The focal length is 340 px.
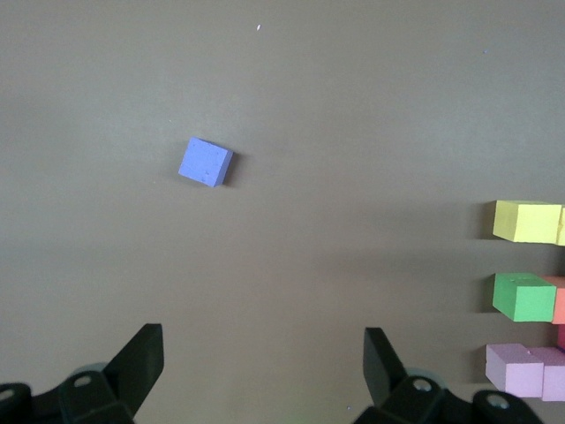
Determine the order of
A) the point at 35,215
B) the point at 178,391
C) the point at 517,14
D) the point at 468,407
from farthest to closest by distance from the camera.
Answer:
the point at 178,391, the point at 35,215, the point at 517,14, the point at 468,407

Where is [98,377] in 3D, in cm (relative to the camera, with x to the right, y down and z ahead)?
(-5.8, 5.0, 10.5)

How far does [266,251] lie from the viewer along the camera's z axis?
59.9 centimetres

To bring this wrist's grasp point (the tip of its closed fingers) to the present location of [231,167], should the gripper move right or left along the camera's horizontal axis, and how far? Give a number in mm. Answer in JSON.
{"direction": "left", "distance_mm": 80}

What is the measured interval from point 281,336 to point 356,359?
14.5 centimetres

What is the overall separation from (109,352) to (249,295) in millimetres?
291

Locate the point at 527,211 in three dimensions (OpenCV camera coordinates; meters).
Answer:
(0.365, -0.006, 0.511)

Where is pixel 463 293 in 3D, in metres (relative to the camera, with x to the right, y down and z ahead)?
(0.313, 0.137, 0.599)

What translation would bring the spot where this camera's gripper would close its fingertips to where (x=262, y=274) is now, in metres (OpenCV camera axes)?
(-0.030, 0.041, 0.441)

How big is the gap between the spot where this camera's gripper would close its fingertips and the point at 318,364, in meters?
0.514

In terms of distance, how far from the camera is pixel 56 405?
10.1cm

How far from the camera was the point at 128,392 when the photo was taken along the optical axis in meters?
0.120

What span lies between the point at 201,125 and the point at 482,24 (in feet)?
1.558

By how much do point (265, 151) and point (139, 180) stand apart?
8.81 inches

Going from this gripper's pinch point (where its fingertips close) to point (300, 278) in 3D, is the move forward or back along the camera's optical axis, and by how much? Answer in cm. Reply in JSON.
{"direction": "forward", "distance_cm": 44.0}

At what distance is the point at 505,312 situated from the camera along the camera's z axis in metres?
0.561

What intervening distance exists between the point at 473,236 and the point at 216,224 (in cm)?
44.3

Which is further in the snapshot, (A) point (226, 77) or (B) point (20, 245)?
(B) point (20, 245)

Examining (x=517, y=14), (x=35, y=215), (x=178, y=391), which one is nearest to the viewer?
(x=517, y=14)

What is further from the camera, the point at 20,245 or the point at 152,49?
the point at 20,245

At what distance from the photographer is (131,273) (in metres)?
0.613

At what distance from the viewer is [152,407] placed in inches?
25.69

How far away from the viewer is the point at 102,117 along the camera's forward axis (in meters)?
0.573

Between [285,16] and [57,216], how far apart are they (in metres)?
0.518

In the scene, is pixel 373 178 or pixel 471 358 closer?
pixel 373 178

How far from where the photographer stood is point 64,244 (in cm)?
60.9

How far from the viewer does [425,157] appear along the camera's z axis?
56.6cm
